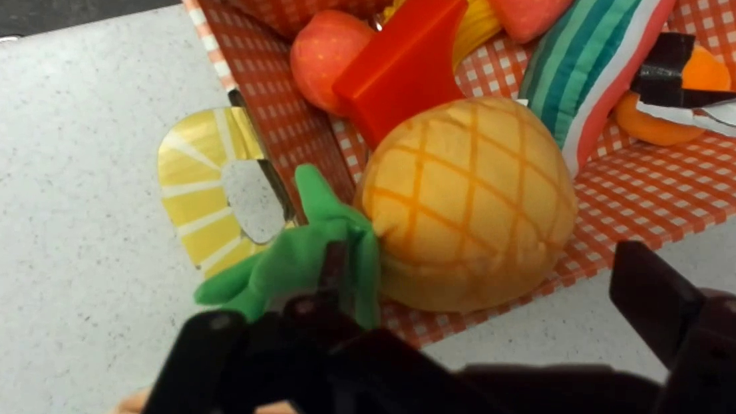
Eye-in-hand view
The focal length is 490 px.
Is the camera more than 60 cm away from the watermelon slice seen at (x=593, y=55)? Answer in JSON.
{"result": false}
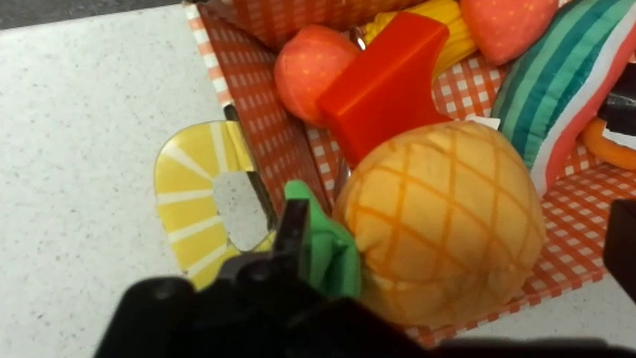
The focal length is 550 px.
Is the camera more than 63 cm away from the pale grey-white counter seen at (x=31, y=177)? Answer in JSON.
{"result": false}
